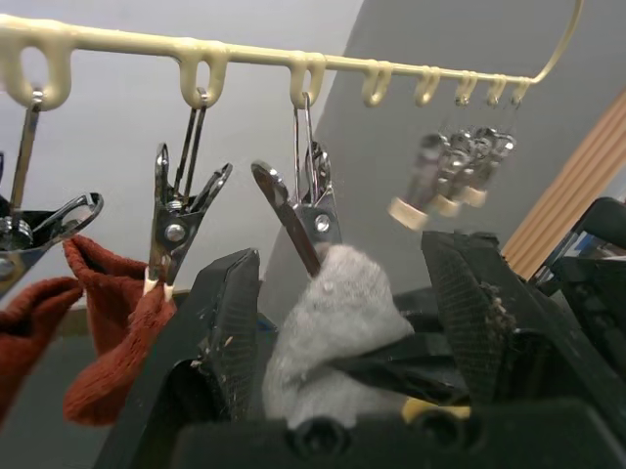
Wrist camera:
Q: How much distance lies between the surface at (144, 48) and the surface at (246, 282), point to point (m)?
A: 0.069
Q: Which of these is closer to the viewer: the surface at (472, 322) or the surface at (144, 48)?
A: surface at (472, 322)
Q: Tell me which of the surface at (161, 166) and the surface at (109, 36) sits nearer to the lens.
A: surface at (109, 36)
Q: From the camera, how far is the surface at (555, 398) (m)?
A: 0.063
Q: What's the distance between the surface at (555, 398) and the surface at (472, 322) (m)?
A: 0.018
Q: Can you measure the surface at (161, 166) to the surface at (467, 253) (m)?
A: 0.116
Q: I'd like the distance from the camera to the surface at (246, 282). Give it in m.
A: 0.093
